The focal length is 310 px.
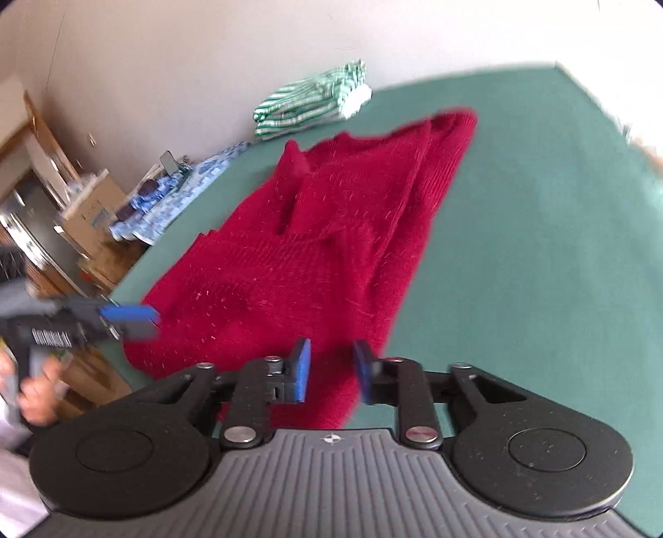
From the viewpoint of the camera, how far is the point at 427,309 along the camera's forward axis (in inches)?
9.47

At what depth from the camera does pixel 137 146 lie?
1184 millimetres

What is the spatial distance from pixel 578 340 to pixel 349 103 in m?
0.589

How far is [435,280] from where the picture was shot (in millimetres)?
258

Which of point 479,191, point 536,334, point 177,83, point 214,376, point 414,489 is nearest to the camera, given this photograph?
point 414,489

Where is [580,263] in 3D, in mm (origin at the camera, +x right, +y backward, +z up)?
(204, -199, 10)

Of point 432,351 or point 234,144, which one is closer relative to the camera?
point 432,351

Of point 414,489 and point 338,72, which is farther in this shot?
point 338,72

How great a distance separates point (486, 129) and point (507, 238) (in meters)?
0.255

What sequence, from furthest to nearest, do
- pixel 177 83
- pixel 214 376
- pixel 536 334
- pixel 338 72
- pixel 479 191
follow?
pixel 177 83 > pixel 338 72 > pixel 479 191 > pixel 536 334 > pixel 214 376

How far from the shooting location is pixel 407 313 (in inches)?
9.68

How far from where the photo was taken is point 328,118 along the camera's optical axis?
0.567 metres

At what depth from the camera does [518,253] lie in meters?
0.238

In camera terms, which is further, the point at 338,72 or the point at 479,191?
the point at 338,72

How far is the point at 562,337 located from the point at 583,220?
13.4cm

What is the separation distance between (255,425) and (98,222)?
145.2 cm

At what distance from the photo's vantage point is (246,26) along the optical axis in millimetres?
589

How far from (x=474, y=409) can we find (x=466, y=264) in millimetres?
212

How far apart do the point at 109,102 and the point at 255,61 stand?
3.104 ft

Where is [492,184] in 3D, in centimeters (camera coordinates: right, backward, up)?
(18.0, -31.3, 10.6)

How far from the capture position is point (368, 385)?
9.8 centimetres

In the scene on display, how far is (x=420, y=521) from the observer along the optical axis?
0.035 m

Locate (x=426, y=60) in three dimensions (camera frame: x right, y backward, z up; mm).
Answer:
(196, -533, 471)
